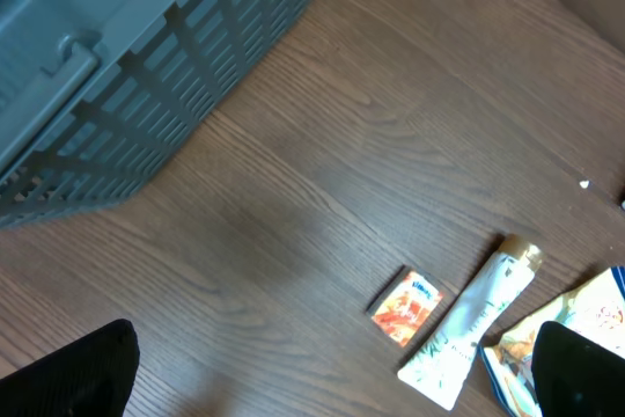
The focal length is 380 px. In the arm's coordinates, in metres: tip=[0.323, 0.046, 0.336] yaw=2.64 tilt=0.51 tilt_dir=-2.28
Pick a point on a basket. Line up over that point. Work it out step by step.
Basket: pixel (90, 88)
Where the gripper would land: (294, 249)
Gap right in the picture: about -0.113 m
Gap up in the picture: about 0.099 m
Picture right, in the arm's axes = (cos(yaw), sin(yaw)) = (cos(2.64), sin(2.64)) = (-0.877, 0.481)
Picture up, in the arm's axes = (-sin(yaw), cos(yaw)) = (-0.481, -0.877)
Move = gap right * picture right + gap up * picture up = -0.113 * (-0.877, 0.481) + 0.099 * (-0.481, -0.877) = (0.051, -0.141) m
New position = tip + move = (0.323, 0.046) + (0.051, -0.141) = (0.374, -0.095) m
Length of the move = sqrt(0.051^2 + (-0.141)^2) = 0.150 m
Lined up to begin with (within 0.02 m)? 0.150 >= 0.02, so no
